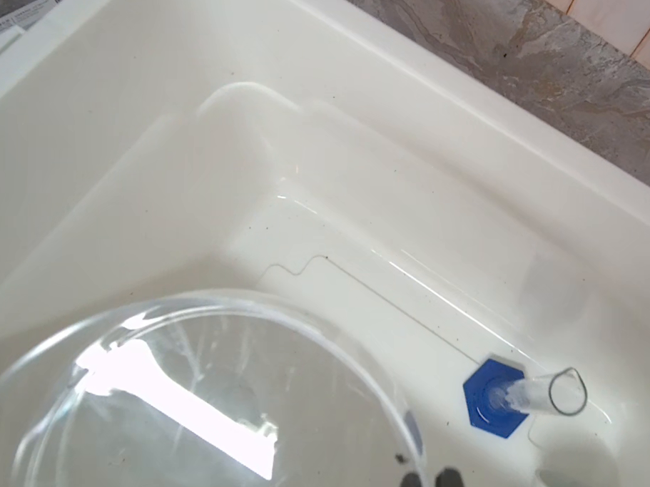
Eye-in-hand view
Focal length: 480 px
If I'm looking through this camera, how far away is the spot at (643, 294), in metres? 0.173 m
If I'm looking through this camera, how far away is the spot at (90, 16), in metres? 0.188 m
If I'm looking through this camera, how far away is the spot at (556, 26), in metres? 0.365 m
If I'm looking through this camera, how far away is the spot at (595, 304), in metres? 0.201 m
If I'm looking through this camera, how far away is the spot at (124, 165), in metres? 0.237 m
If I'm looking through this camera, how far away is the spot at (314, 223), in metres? 0.334 m
